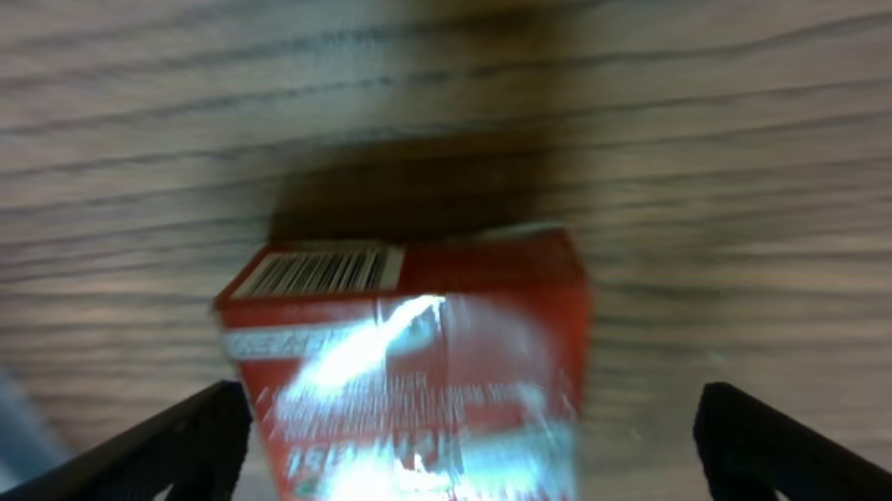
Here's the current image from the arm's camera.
Q: Q: Based on the wrist camera image, which vertical direction must the end effector shift to point directly at the red pack at [406, 347]?
A: up
Q: In which direction and by how much should the end effector translate sideways to align with the red pack at [406, 347], in cm?
A: left: 1.1
